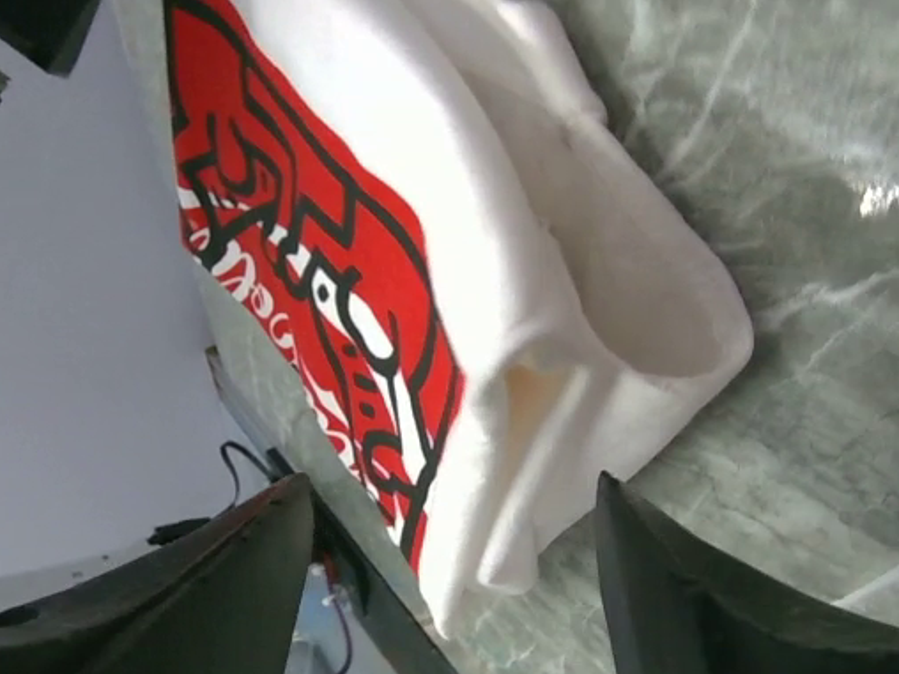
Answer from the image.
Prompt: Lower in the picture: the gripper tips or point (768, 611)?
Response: Point (768, 611)

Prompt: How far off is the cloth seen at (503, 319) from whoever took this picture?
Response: Roughly 6.2 inches

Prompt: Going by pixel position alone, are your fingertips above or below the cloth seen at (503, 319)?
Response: Below

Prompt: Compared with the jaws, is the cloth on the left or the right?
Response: Right

